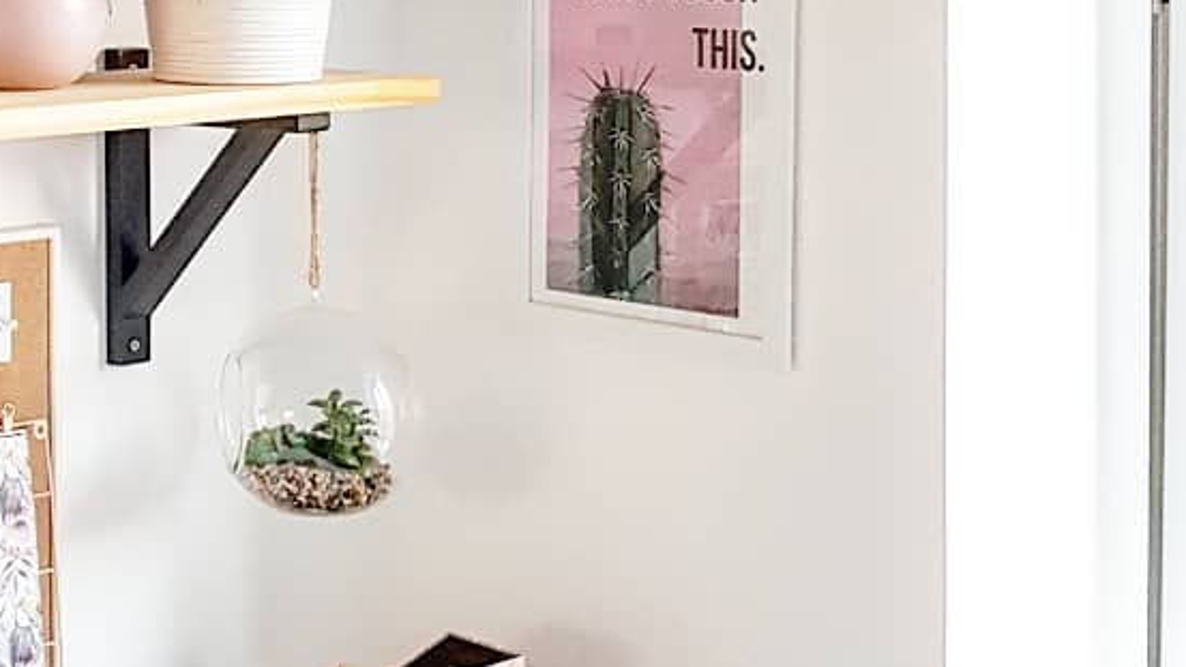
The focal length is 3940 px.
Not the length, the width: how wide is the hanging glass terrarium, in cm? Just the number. 10
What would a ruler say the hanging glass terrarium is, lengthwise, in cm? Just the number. 20
